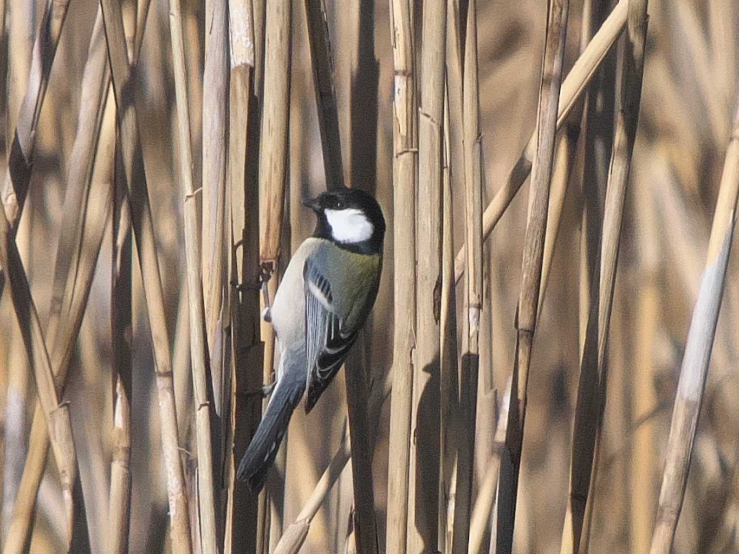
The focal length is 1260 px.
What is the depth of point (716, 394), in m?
0.655
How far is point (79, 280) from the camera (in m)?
0.495
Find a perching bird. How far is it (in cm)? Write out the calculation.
Location: (319, 312)
Edges: (252, 490), (361, 191)
Span in pixels = sqrt((361 - 252)^2 + (490 - 191)^2) = 318 px
Actual span ≈ 13.2 cm
Depth = focal length * actual span / span in pixels = 1260 * 13.2 / 318 = 52.3 cm
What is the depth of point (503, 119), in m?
0.676
